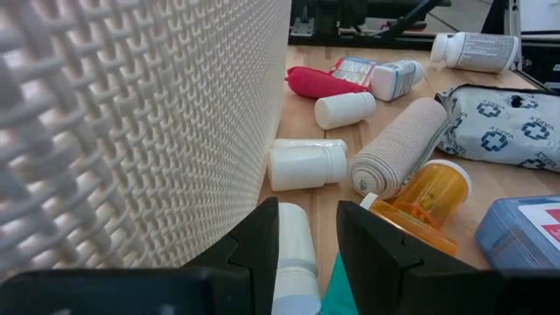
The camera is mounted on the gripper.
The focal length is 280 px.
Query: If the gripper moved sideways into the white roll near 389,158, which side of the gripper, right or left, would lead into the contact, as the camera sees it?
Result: Right
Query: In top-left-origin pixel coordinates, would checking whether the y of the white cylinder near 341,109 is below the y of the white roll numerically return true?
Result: Yes
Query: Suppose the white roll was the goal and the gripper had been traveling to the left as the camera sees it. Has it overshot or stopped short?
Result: Overshot
